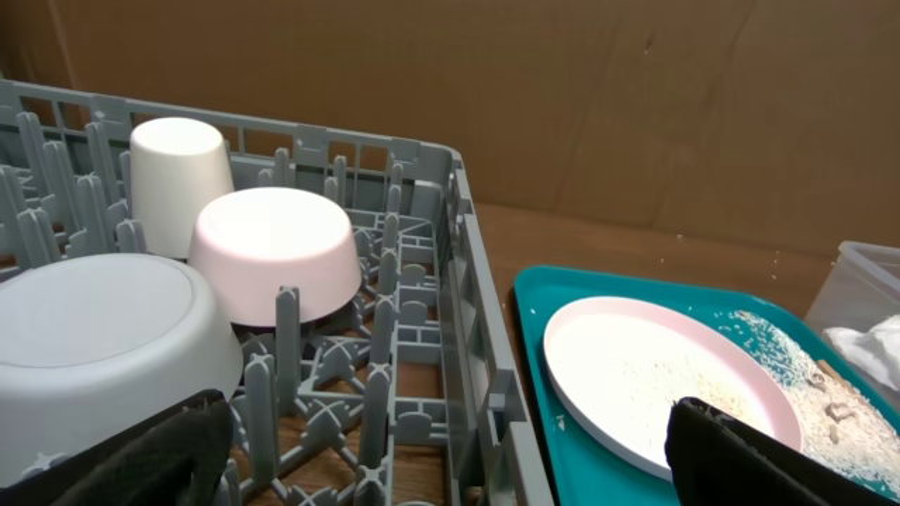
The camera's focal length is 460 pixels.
Assuming x increases rightward, does the bowl seen at (x=273, y=243) have a smaller x-coordinate than the image's centre pixel?
yes
Is the gripper's left side, from the camera's view, the side facing the white cup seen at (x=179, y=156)?
yes
Hit the white cup sideways toward the nearest side edge of the frame. Which way is that, right or left?
left
